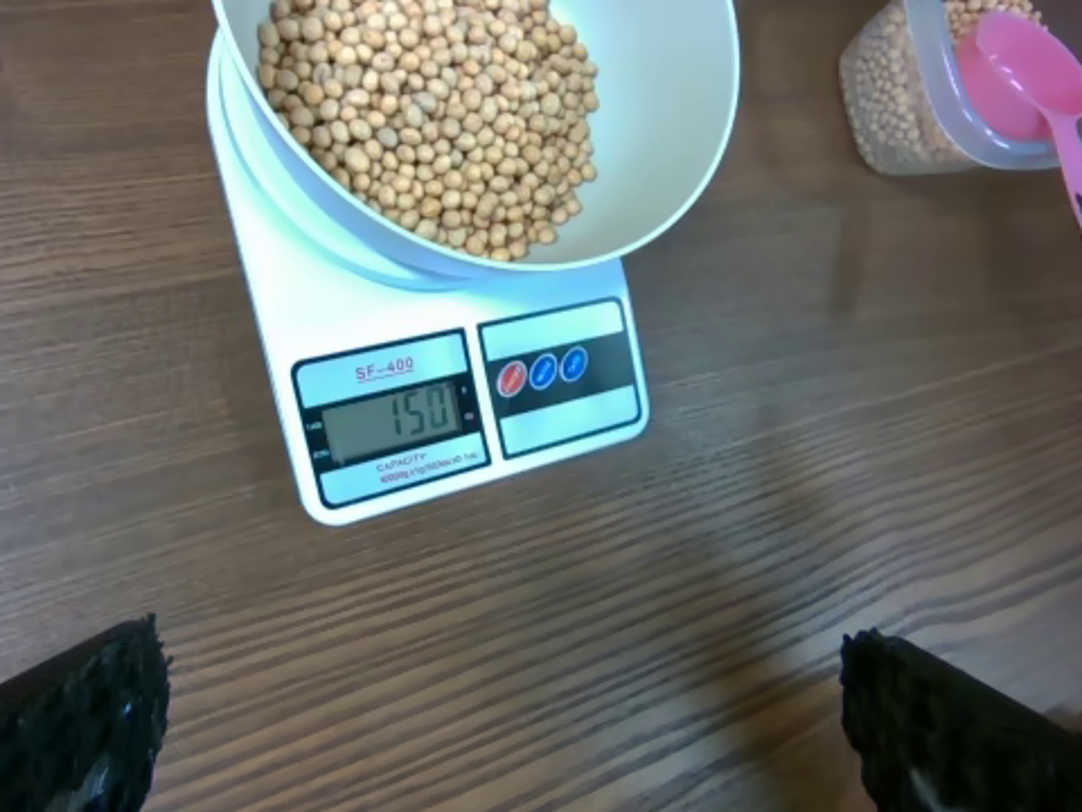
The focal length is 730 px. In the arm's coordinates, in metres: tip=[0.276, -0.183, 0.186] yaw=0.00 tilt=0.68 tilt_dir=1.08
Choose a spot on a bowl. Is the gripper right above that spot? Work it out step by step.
Bowl: pixel (693, 138)
Where the gripper would land: (330, 558)
Error right in the picture ≈ 0.104 m
Error up in the picture ≈ 0.147 m
Picture right, in the arm's axes = (cos(yaw), sin(yaw)) = (cos(0.00), sin(0.00)) = (1.000, 0.000)
Picture up, in the arm's axes = (-sin(yaw), cos(yaw)) = (0.000, 1.000)
Move = error right × picture right + error up × picture up = 0.104 × (1.000, 0.000) + 0.147 × (0.000, 1.000) = (0.104, 0.147) m
Goal = tip + move = (0.276, -0.183) + (0.104, 0.147) = (0.380, -0.036) m
Distance to move = √(0.104² + 0.147²) = 0.180 m
Lined up (within 0.02 m)? 0.180 ≥ 0.02, so no
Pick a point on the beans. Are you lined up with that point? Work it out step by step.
Beans: pixel (431, 113)
Where the gripper would land: (330, 558)
Error right in the picture ≈ 0.018 m
Error up in the picture ≈ 0.151 m
Picture right, in the arm's axes = (cos(yaw), sin(yaw)) = (cos(0.00), sin(0.00)) = (1.000, 0.000)
Picture up, in the arm's axes = (-sin(yaw), cos(yaw)) = (0.000, 1.000)
Move = error right × picture right + error up × picture up = 0.018 × (1.000, 0.000) + 0.151 × (0.000, 1.000) = (0.018, 0.151) m
Goal = tip + move = (0.276, -0.183) + (0.018, 0.151) = (0.294, -0.032) m
Distance to move = √(0.018² + 0.151²) = 0.152 m
Lined up (within 0.02 m)? 0.152 ≥ 0.02, so no
